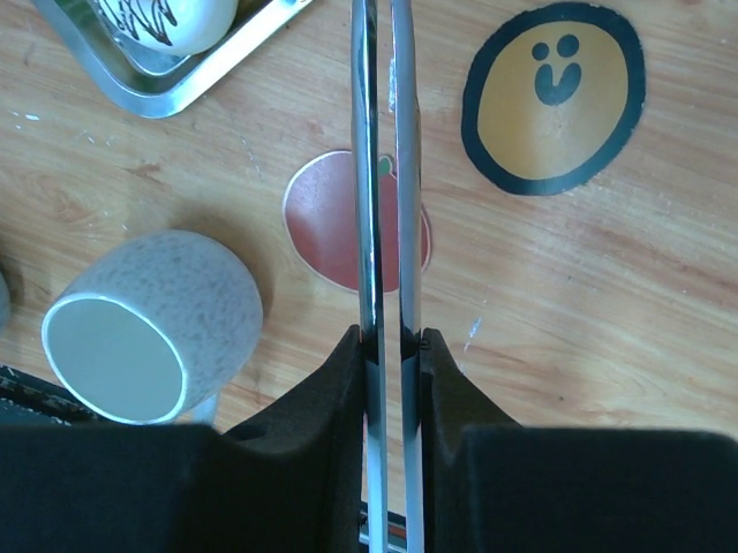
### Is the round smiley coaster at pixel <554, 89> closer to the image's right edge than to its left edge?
yes

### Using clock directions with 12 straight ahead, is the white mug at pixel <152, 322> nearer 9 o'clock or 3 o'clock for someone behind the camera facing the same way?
9 o'clock

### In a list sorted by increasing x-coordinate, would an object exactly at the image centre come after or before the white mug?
after

